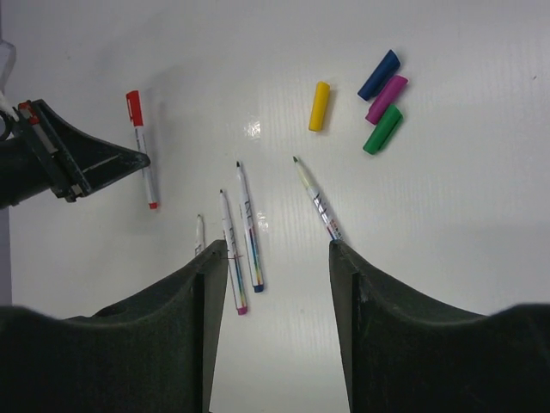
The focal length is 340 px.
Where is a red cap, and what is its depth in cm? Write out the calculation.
Location: (132, 96)
Edges: (132, 91), (137, 125)
Span in the image = sqrt((137 - 132)^2 + (125 - 91)^2) = 34 px
True span: about 4.0 cm
Distance = focal length * true span / span in the image = 340 * 4.0 / 34 = 40.0 cm
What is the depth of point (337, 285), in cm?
12.9
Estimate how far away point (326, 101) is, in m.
0.297
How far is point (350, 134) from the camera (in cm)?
29.2
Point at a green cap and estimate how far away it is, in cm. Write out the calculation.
Location: (392, 118)
Edges: (369, 153), (398, 110)
Span in the image = sqrt((398 - 369)^2 + (153 - 110)^2) = 52 px
True span: about 3.9 cm
Distance = focal length * true span / span in the image = 340 * 3.9 / 52 = 25.5 cm
